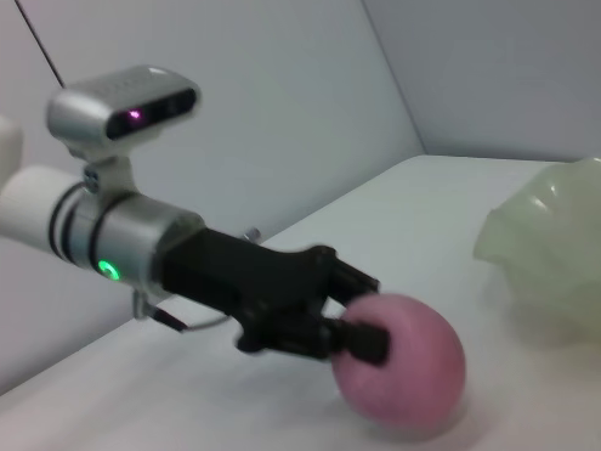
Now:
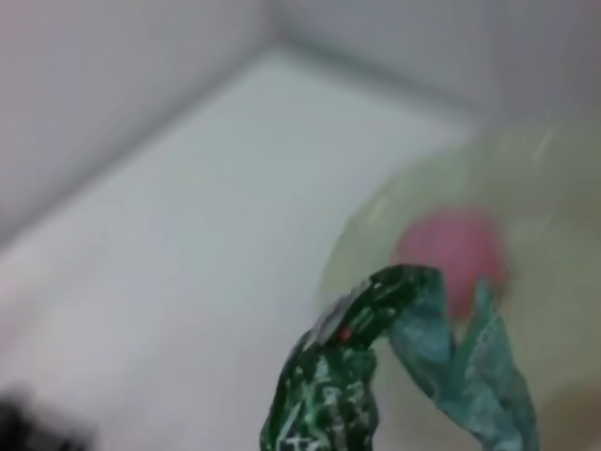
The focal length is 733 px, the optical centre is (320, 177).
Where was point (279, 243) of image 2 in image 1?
[442, 250]
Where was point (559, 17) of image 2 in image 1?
out of view
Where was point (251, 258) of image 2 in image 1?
[414, 263]
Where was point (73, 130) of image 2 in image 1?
[251, 181]
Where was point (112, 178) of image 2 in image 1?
[280, 229]
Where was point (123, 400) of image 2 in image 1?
[289, 368]
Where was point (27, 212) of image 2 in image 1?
hidden
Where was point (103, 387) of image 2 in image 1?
[270, 361]
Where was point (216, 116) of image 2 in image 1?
[379, 179]
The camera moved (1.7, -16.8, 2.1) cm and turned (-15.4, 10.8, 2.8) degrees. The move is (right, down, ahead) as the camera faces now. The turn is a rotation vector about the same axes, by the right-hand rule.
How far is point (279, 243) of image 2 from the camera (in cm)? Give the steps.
Same point in image 1: (442, 250)
Lens distortion: small
Without the rotation = (442, 250) rotated by (15.4, -10.8, -2.8) degrees = (301, 49)
Parallax in y = 49 - 243 = -194 px
Pixels from centre = 49 - 177 = -128 px
Depth = (focal length × move down - pixels from centre × move ahead) / parallax = (733 × (-16.8) - (-128) × 2.1) / (-194) = (-12314.4 - (-268.8)) / (-194) = -12045.6 / (-194) = 62.1 cm
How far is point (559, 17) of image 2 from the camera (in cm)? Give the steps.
Same point in image 1: out of view, so can't triangulate
Depth ≈ 44.7 cm
